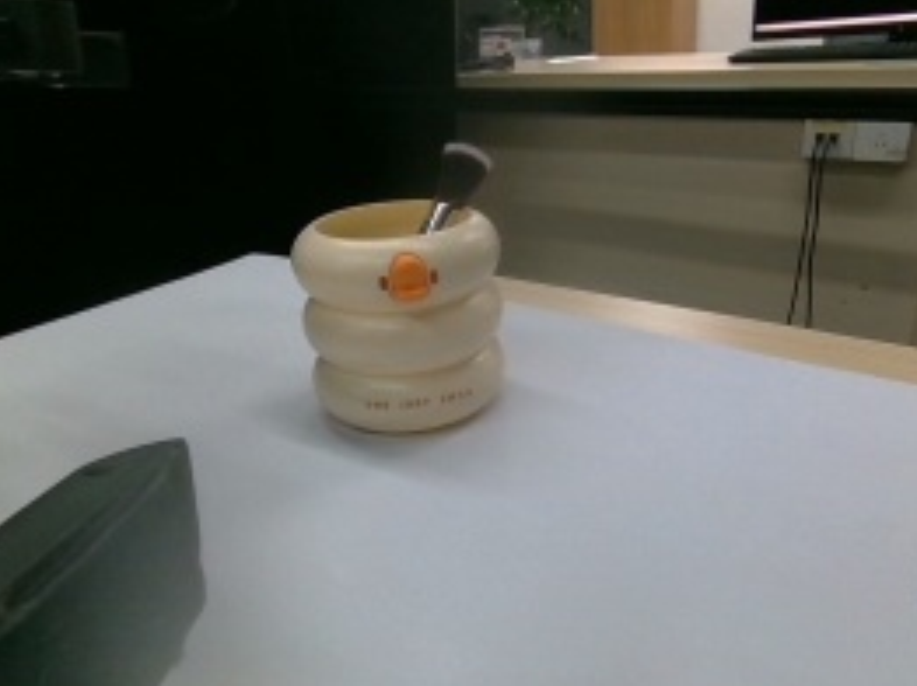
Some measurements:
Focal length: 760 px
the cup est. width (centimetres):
9
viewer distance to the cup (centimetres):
35
